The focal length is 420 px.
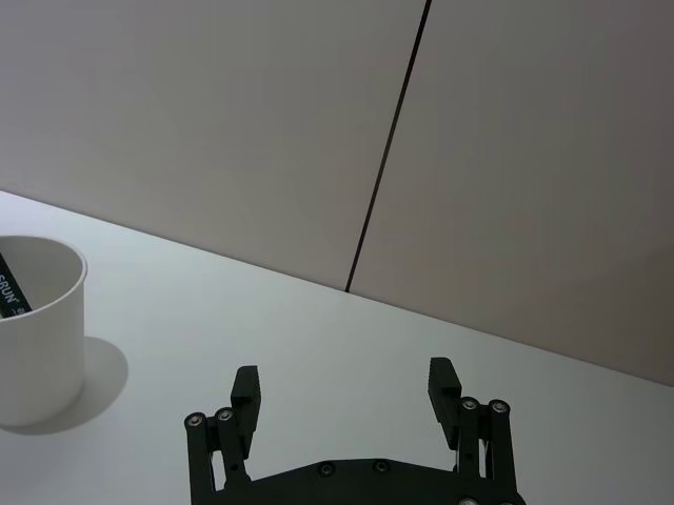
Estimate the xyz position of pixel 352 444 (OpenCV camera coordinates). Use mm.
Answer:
(15, 157, 337)

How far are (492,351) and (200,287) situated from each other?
329mm

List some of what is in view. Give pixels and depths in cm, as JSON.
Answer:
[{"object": "cup", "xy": [37, 326], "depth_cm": 24.0}]

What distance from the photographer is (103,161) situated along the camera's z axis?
1.521 feet

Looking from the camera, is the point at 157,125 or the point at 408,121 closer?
the point at 408,121

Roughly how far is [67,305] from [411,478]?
9.31 inches

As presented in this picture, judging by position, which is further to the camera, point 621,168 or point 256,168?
point 256,168

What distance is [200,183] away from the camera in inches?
17.93

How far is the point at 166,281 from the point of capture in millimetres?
445

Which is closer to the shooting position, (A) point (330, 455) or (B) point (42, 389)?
(B) point (42, 389)

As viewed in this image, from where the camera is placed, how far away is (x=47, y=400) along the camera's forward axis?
0.938ft

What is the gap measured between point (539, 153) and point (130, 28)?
1.285ft

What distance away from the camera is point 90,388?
327 millimetres

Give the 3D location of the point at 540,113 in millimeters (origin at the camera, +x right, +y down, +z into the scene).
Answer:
(175, -119, 350)

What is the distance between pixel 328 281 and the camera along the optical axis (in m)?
0.491

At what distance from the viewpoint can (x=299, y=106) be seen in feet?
1.281

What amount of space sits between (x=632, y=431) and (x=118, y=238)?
59.2 centimetres

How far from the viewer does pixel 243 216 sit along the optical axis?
0.467 metres
